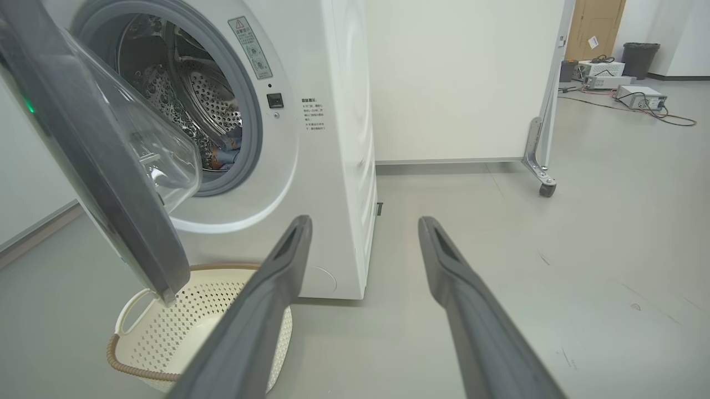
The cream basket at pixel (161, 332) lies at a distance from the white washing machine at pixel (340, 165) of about 514 millimeters.
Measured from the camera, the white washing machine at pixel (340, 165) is 437 millimeters away.
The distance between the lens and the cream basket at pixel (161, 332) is 567 millimeters.
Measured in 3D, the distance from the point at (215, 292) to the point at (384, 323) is 398 millimeters.
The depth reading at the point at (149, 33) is 595 millimeters.
